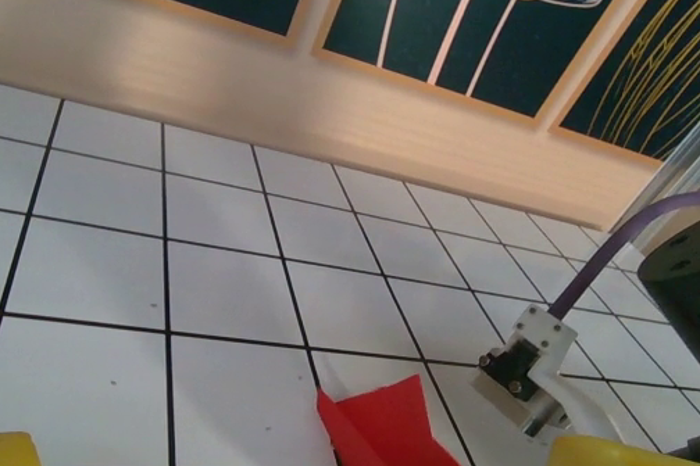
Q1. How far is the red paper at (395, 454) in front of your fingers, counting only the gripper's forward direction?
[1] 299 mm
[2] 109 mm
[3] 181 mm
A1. 3

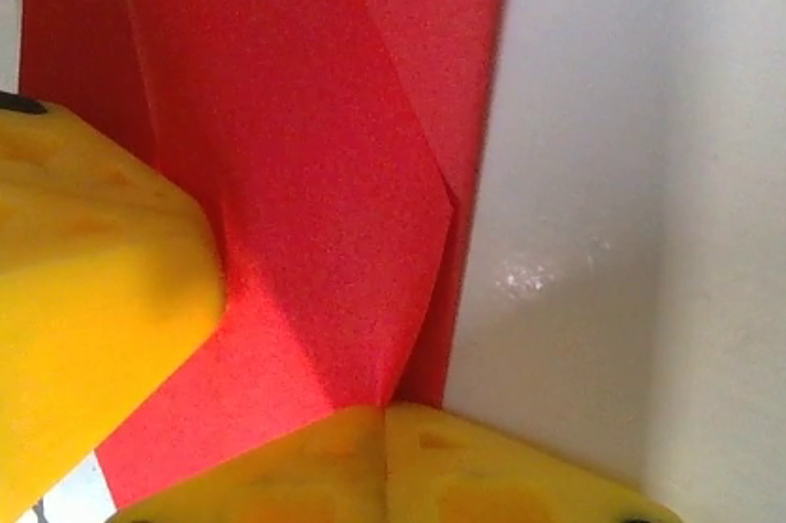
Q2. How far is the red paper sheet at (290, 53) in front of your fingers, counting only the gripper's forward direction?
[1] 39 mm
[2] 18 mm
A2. 2

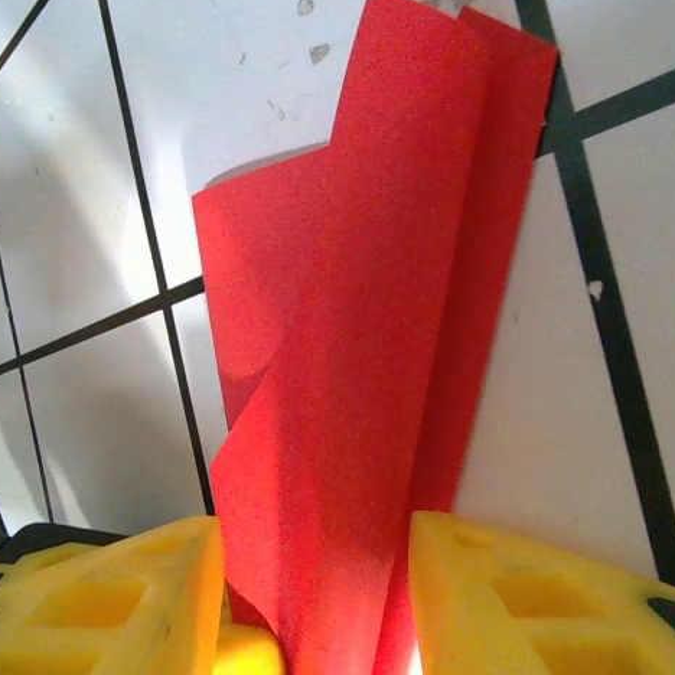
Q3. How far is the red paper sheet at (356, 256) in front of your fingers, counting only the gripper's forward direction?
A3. 18 mm

